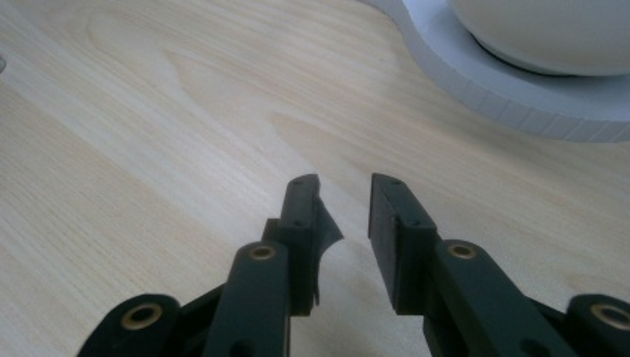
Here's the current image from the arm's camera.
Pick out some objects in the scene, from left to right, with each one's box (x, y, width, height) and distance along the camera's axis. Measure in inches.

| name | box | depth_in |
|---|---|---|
| light grey round tray | [361, 0, 269, 143] | 5.6 |
| white bowl | [447, 0, 183, 76] | 4.5 |

